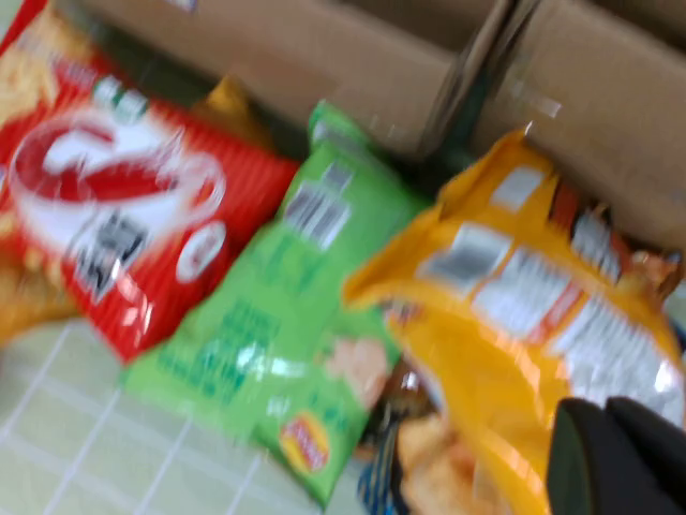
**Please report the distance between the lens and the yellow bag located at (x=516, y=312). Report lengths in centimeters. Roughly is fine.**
The yellow bag located at (x=516, y=312) is at a depth of 26 centimeters.

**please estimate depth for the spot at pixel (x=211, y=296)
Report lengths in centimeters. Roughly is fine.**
The camera depth at the spot at pixel (x=211, y=296) is 35 centimeters.

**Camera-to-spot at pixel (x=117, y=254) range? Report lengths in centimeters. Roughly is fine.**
Relative to the camera, the spot at pixel (x=117, y=254) sits at a depth of 35 centimeters.

